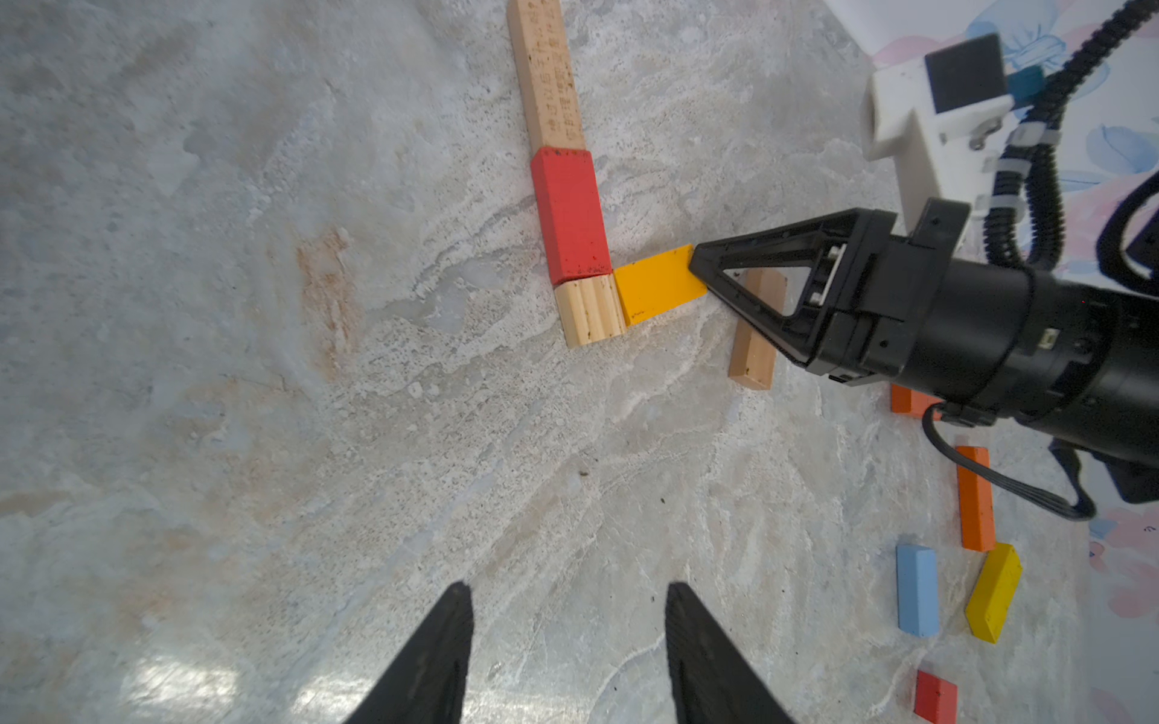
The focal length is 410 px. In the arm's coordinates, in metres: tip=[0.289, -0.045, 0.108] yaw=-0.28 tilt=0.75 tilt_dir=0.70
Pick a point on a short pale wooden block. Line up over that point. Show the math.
Short pale wooden block: at (588, 311)
Where the gripper would land: (472, 517)
Offset right in the image ~ 0.051 m
Offset up in the image ~ 0.091 m
Image right, in the arm's axes = (cos(yaw), sin(yaw)) = (cos(-0.28), sin(-0.28)) = (0.961, -0.276)
Image up, in the arm's axes = (-sin(yaw), cos(yaw)) = (0.276, 0.961)
Move = offset right * image right + offset up * image up = 0.051 * (0.961, -0.276) + 0.091 * (0.276, 0.961) = (0.074, 0.073) m
Goal = tip + move = (0.289, -0.045) + (0.074, 0.073) = (0.363, 0.028) m
Distance to move = sqrt(0.074**2 + 0.073**2) = 0.104 m
Lined up before moving (within 0.02 m)? 0.104 >= 0.02, so no
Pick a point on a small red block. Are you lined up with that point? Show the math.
Small red block: at (935, 695)
Where the gripper would land: (472, 517)
Offset right in the image ~ 0.367 m
Offset up in the image ~ -0.161 m
Image right, in the arm's axes = (cos(yaw), sin(yaw)) = (cos(-0.28), sin(-0.28)) = (0.961, -0.276)
Image up, in the arm's axes = (-sin(yaw), cos(yaw)) = (0.276, 0.961)
Move = offset right * image right + offset up * image up = 0.367 * (0.961, -0.276) + (-0.161) * (0.276, 0.961) = (0.308, -0.256) m
Goal = tip + move = (0.289, -0.045) + (0.308, -0.256) = (0.597, -0.301) m
Distance to move = sqrt(0.308**2 + (-0.256)**2) = 0.400 m
Lined up (within 0.02 m)? 0.400 >= 0.02, so no
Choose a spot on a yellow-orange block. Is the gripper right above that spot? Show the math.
Yellow-orange block: at (659, 285)
Where the gripper would land: (472, 517)
Offset right in the image ~ 0.094 m
Offset up in the image ~ 0.109 m
Image right, in the arm's axes = (cos(yaw), sin(yaw)) = (cos(-0.28), sin(-0.28)) = (0.961, -0.276)
Image up, in the arm's axes = (-sin(yaw), cos(yaw)) = (0.276, 0.961)
Move = offset right * image right + offset up * image up = 0.094 * (0.961, -0.276) + 0.109 * (0.276, 0.961) = (0.120, 0.079) m
Goal = tip + move = (0.289, -0.045) + (0.120, 0.079) = (0.409, 0.034) m
Distance to move = sqrt(0.120**2 + 0.079**2) = 0.144 m
Lined up (within 0.02 m)? 0.144 >= 0.02, so no
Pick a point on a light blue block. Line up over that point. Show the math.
Light blue block: at (916, 590)
Where the gripper would land: (472, 517)
Offset right in the image ~ 0.349 m
Offset up in the image ~ -0.084 m
Image right, in the arm's axes = (cos(yaw), sin(yaw)) = (cos(-0.28), sin(-0.28)) = (0.961, -0.276)
Image up, in the arm's axes = (-sin(yaw), cos(yaw)) = (0.276, 0.961)
Move = offset right * image right + offset up * image up = 0.349 * (0.961, -0.276) + (-0.084) * (0.276, 0.961) = (0.312, -0.177) m
Goal = tip + move = (0.289, -0.045) + (0.312, -0.177) = (0.601, -0.222) m
Distance to move = sqrt(0.312**2 + (-0.177)**2) = 0.359 m
Lined up before moving (within 0.02 m)? 0.359 >= 0.02, so no
